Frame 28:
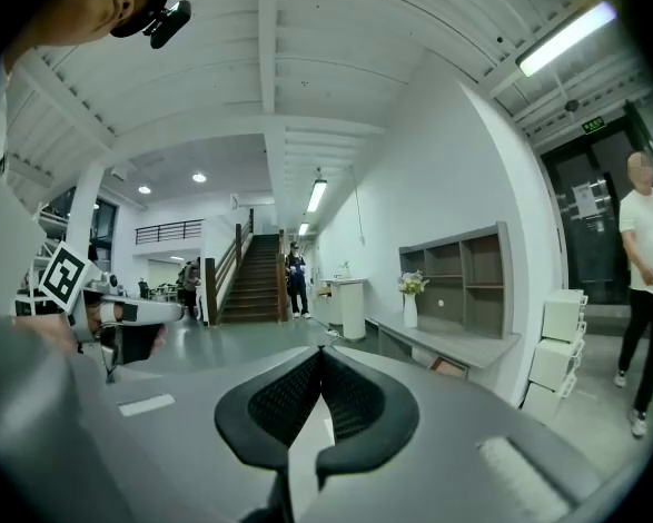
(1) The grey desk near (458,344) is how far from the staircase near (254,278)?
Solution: 3.90 meters.
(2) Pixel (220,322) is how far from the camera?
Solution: 2.79 meters.
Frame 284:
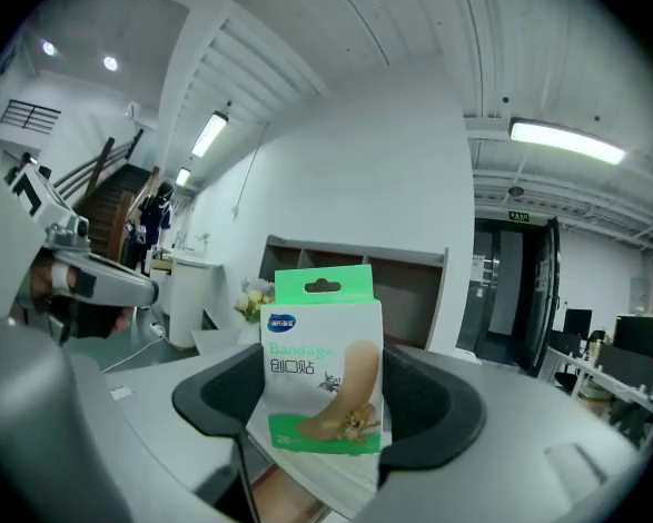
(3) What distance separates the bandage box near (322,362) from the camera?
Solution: 0.08 meters.
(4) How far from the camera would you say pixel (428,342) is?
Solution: 0.41 meters.
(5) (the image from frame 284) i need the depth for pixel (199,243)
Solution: 1.73 meters.
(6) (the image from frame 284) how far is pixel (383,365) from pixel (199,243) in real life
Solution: 2.29 meters.
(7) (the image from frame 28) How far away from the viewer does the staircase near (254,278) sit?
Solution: 3.78 meters.
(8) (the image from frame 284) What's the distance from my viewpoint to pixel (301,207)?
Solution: 1.01 meters.
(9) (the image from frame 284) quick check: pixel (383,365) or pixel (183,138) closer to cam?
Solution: Pixel (383,365).
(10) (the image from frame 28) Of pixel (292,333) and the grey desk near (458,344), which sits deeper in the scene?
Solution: Pixel (292,333).
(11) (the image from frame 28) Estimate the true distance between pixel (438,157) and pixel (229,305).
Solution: 3.98 meters.
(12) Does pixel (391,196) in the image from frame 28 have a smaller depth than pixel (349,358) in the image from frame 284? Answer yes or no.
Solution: No.
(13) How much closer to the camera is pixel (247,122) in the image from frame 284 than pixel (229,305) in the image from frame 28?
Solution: 1.36 meters.
